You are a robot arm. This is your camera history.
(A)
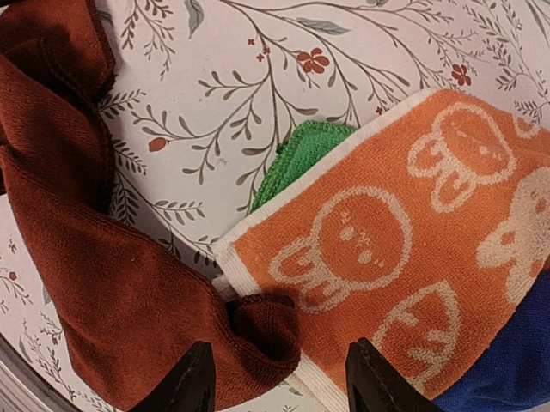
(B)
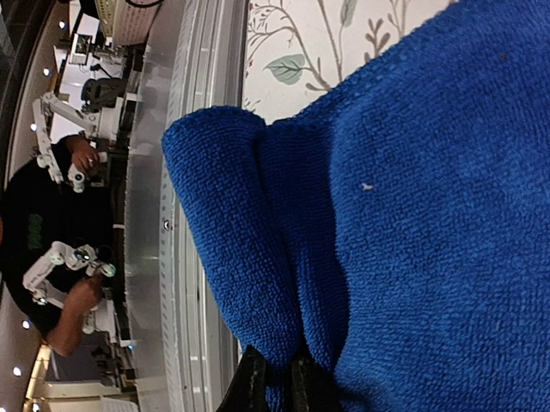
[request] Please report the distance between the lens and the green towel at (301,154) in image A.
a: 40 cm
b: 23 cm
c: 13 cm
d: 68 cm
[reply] c
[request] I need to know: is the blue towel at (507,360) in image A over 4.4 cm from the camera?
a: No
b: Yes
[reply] b
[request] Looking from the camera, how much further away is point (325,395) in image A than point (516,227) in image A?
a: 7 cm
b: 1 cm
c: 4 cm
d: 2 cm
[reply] d
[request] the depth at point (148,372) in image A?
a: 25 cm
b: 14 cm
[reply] b
